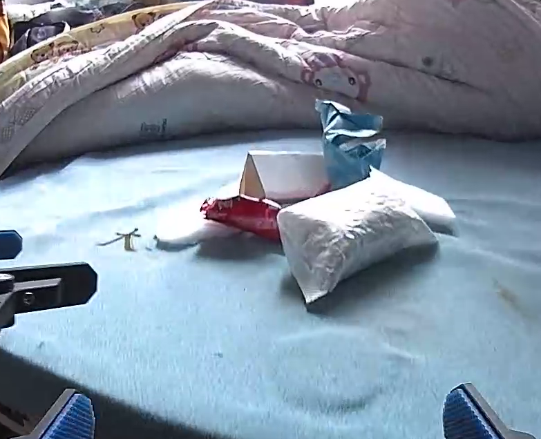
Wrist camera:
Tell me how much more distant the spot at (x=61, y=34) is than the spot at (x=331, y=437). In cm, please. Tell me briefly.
It's 50.7 cm farther away.
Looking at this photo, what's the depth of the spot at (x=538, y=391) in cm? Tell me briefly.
Looks like 15.4 cm.
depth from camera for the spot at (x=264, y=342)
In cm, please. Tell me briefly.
20.8 cm, roughly.
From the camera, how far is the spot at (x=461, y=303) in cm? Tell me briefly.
22.0 cm from the camera.
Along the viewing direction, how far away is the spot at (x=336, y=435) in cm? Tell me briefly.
15.1 cm.
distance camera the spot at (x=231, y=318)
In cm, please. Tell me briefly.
The camera is 22.8 cm from the spot at (x=231, y=318).
